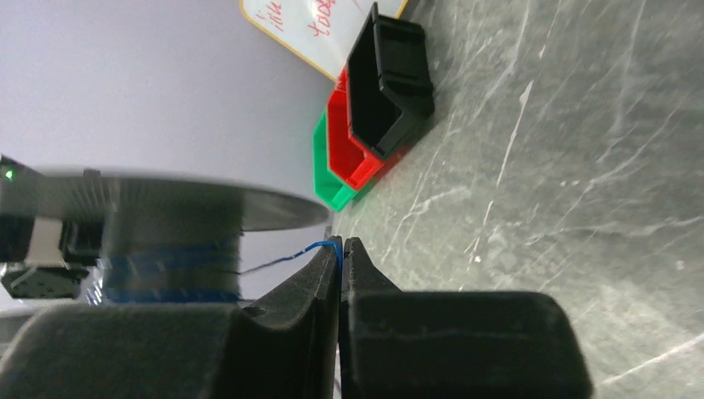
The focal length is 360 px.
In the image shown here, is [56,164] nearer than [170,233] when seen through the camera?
No

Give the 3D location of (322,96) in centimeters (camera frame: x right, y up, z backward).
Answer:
(-8.0, 22.3, -79.7)

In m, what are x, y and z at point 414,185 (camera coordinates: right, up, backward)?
(0.079, 0.017, -0.507)

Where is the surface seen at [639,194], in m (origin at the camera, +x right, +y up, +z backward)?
(0.178, 0.002, -0.226)

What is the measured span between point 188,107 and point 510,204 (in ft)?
2.164

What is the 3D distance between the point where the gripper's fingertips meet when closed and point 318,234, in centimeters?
79.8

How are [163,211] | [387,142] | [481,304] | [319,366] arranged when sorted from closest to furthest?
[481,304] < [319,366] < [163,211] < [387,142]

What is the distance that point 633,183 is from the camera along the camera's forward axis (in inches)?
9.03

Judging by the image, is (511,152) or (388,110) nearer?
(511,152)

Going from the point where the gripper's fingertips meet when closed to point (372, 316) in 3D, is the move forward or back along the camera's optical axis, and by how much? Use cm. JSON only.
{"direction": "back", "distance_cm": 11.7}

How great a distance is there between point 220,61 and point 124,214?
1.952 ft

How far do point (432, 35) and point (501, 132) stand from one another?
0.213 meters

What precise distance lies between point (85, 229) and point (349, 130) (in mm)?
355

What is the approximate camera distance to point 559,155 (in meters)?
0.284

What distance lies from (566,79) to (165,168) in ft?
2.475

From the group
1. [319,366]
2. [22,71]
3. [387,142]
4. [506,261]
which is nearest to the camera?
[319,366]

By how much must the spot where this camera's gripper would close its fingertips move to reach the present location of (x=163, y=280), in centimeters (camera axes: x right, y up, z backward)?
(-10.6, -2.8, -5.5)

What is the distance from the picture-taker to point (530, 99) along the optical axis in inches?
12.49

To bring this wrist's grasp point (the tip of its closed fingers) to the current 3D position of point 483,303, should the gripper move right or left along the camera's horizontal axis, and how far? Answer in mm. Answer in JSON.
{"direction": "right", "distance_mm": 17}

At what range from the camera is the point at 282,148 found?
0.819 m

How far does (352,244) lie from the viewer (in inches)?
4.99

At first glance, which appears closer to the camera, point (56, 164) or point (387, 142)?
point (387, 142)

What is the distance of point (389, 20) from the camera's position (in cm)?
48.0

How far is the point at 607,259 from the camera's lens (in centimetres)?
24.2

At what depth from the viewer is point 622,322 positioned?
0.755ft

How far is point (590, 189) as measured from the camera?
0.257 meters

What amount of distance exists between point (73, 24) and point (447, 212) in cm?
71.7
